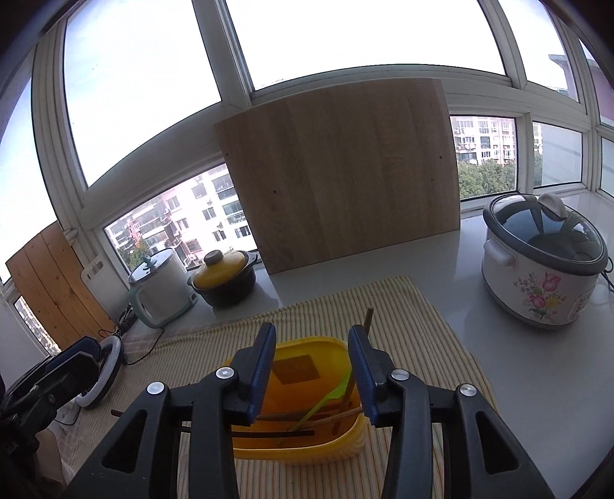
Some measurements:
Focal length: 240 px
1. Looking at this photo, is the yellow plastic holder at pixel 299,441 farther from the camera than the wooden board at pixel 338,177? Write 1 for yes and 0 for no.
0
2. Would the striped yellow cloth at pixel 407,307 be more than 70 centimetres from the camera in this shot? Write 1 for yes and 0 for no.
0
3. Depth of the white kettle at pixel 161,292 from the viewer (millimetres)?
Somewhere near 522 millimetres.
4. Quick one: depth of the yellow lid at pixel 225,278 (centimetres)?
Maybe 51.2 centimetres.
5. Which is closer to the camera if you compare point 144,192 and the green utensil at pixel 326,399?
Going with the green utensil at pixel 326,399.
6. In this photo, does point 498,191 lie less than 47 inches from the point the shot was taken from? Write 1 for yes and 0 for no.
1
